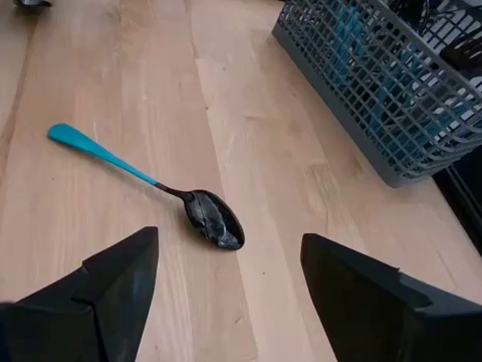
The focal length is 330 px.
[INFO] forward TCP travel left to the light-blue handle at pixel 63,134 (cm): 18.7
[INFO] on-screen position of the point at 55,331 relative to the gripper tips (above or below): below
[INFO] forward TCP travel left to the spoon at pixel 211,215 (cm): 15.1
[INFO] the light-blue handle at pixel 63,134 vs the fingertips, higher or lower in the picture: higher
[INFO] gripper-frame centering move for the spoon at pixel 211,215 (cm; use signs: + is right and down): (-0.4, 6.7)
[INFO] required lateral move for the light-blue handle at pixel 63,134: left
